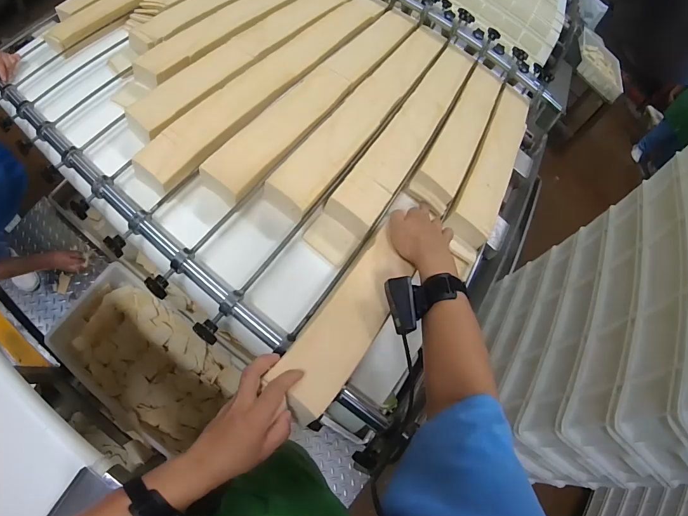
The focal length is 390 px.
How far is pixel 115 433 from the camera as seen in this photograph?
105.0 centimetres

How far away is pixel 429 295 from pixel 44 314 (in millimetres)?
1432

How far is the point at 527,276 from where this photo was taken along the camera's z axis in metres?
1.260

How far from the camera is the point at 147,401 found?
1.099m

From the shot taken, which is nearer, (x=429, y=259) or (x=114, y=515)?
(x=114, y=515)

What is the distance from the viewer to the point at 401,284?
0.492 m

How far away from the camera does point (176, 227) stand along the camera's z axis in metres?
0.546

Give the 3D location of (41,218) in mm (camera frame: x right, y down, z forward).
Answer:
(-1131, -142, 1143)

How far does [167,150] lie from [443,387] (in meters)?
0.515

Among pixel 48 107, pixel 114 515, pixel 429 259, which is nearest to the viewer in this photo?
pixel 114 515

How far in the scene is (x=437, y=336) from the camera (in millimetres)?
440

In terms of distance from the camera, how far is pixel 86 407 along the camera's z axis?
111.0 centimetres

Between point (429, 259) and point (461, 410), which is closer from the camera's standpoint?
point (461, 410)

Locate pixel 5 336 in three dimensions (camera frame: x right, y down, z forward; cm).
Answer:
(-129.9, 34.0, 108.5)

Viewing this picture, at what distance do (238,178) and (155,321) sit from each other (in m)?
0.855

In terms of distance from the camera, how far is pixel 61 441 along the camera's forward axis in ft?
1.365

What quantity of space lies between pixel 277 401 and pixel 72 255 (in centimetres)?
109.1

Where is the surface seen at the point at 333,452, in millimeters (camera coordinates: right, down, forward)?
(-10, 725, 1337)

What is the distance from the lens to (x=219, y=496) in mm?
412

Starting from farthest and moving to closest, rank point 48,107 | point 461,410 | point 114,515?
1. point 48,107
2. point 461,410
3. point 114,515

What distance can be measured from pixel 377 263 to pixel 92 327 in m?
1.104

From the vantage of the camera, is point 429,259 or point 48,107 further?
point 48,107

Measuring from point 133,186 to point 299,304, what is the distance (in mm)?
332
